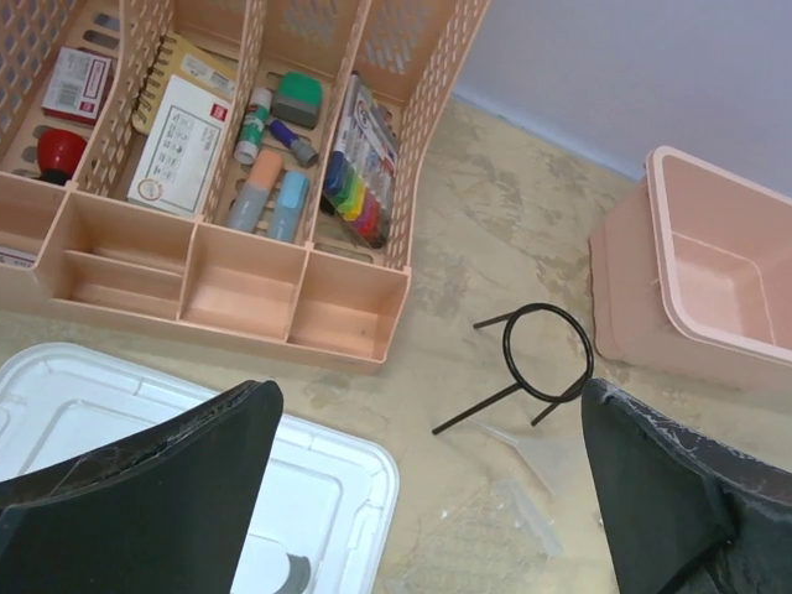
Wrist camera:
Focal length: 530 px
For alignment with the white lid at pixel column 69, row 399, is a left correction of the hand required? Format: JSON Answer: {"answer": true}
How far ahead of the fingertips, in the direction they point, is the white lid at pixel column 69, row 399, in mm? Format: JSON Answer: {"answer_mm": 121}
